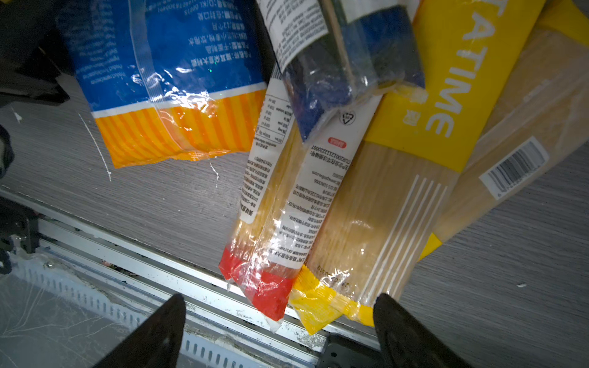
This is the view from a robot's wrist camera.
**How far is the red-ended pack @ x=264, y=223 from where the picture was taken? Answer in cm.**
15.7

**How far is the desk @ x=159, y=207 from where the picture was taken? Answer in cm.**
24.1

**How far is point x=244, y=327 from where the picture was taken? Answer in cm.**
25.2

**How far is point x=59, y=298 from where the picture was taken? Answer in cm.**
30.6

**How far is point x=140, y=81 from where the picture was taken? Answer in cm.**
14.4

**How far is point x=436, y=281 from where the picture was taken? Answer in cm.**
19.5

